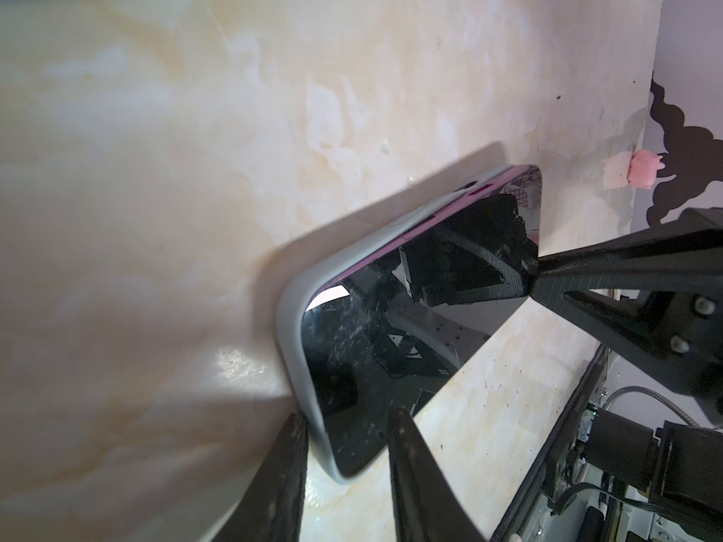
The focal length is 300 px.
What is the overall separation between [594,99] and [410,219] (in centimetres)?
26.7

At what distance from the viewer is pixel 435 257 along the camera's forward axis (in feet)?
0.369

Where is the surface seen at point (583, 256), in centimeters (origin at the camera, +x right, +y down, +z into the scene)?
(11.7, -0.7, 16.6)

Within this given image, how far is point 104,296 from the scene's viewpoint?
59mm

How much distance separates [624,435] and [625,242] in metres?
0.305

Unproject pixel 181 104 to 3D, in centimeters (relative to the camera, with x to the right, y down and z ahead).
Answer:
(-3.8, -3.3, 6.1)

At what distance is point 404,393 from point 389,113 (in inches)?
3.65

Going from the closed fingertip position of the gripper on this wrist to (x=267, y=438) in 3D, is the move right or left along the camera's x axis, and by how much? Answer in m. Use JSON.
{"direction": "left", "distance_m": 0.023}

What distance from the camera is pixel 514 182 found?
0.142 m

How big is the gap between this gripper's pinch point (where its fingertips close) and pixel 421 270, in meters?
0.056

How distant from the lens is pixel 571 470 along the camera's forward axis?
35.6cm

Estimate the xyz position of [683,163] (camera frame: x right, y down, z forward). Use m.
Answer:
(0.497, -0.156, 0.486)

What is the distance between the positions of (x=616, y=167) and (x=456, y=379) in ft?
1.176

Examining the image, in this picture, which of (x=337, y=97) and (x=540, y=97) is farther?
(x=540, y=97)

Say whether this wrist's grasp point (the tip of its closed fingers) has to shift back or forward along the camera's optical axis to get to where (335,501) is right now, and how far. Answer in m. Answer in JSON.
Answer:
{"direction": "forward", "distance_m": 0.022}

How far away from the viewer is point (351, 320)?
0.091 meters

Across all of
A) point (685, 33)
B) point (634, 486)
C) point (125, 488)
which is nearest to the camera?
point (125, 488)

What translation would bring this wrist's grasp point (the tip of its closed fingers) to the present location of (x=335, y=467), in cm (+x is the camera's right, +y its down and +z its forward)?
(-0.3, 1.1, 0.1)

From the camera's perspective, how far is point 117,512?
6.8cm

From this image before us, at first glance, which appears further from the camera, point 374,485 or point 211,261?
point 374,485

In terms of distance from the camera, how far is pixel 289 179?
0.082 metres

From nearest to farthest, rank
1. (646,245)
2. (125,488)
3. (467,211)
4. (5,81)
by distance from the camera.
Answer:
(5,81), (125,488), (467,211), (646,245)

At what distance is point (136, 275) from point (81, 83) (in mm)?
34

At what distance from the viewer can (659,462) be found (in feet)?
1.086

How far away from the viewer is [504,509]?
0.267 meters

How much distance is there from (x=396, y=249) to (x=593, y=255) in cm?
12.9

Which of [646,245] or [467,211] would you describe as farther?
[646,245]
